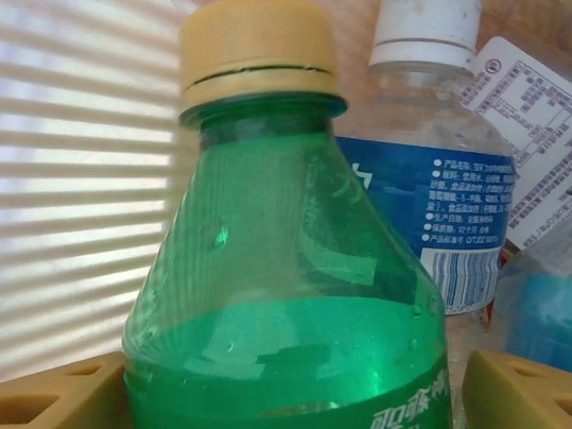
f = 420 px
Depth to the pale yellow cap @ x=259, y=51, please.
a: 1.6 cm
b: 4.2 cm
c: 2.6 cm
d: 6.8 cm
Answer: d
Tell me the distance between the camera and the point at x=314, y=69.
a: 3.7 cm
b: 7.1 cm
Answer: b
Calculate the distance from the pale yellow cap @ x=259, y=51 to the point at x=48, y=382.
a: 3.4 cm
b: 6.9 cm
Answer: b
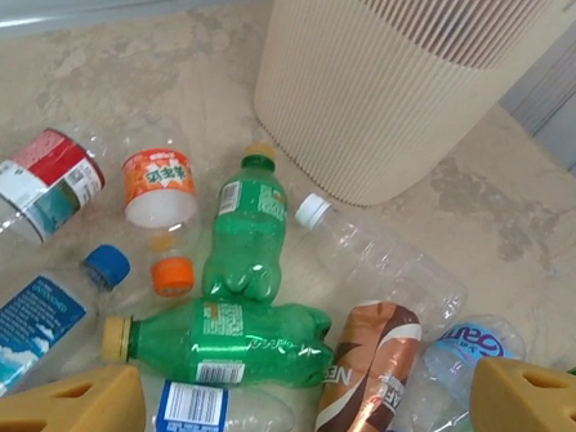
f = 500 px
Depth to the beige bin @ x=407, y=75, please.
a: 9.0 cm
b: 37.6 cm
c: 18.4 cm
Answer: b
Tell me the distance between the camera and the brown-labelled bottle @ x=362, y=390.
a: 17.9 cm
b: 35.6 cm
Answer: b
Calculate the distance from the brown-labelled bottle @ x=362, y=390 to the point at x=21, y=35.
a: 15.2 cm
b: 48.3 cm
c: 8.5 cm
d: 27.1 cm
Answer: b
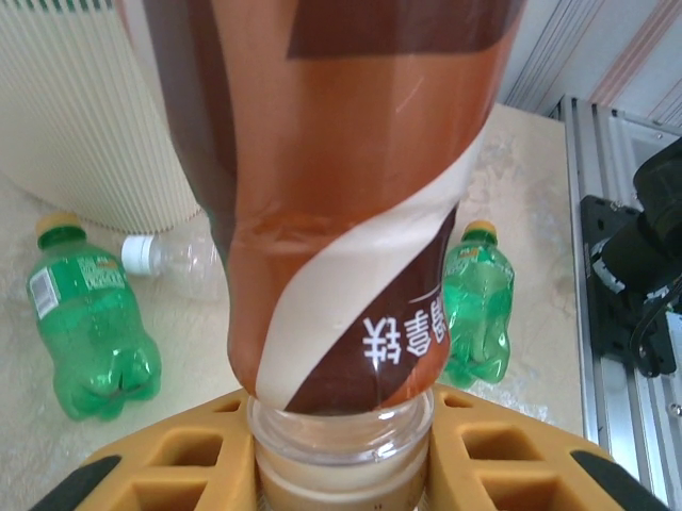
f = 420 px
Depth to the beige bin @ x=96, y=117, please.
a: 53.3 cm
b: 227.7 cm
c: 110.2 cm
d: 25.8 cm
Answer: d
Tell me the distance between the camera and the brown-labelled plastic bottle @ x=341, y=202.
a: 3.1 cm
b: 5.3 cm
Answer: b
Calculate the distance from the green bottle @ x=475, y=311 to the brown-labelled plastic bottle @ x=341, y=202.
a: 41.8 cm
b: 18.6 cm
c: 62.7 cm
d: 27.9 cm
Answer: d
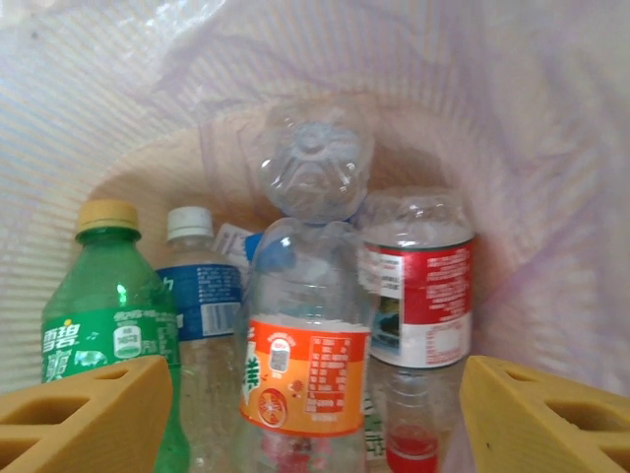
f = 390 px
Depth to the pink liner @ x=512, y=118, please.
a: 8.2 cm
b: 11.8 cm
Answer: b
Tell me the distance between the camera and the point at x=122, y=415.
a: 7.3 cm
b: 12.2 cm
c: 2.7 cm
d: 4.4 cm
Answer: a
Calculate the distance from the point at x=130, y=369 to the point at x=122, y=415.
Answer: 1.1 cm
